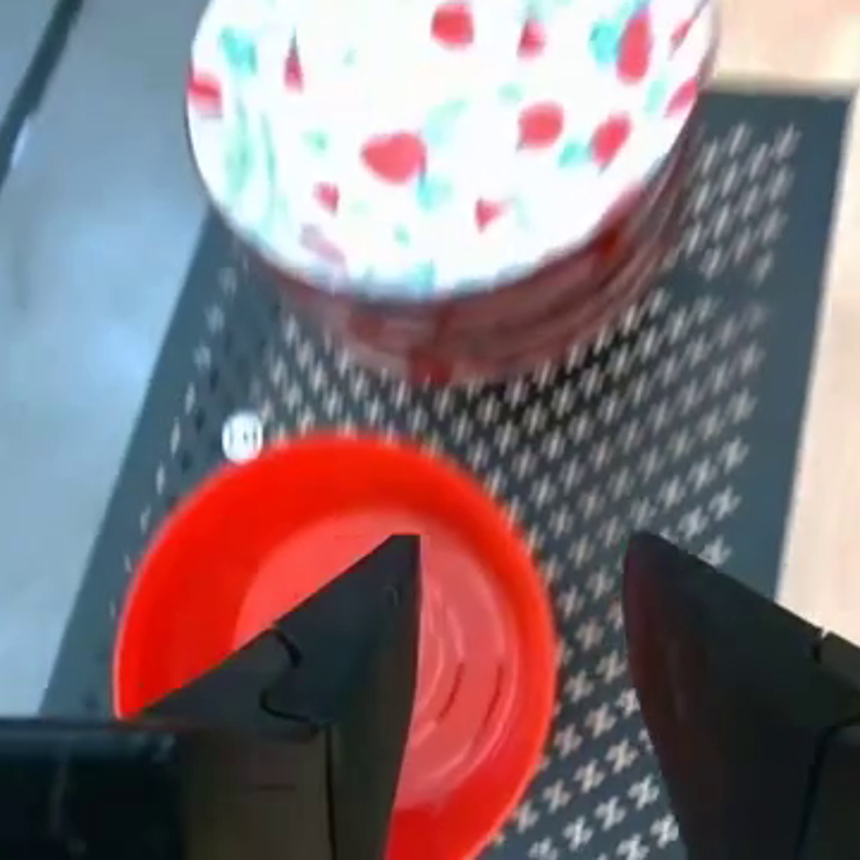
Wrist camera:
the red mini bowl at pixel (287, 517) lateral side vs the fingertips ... left
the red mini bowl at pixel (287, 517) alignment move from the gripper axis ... 0.06 m left / 0.05 m down
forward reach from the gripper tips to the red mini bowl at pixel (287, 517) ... 0.12 m
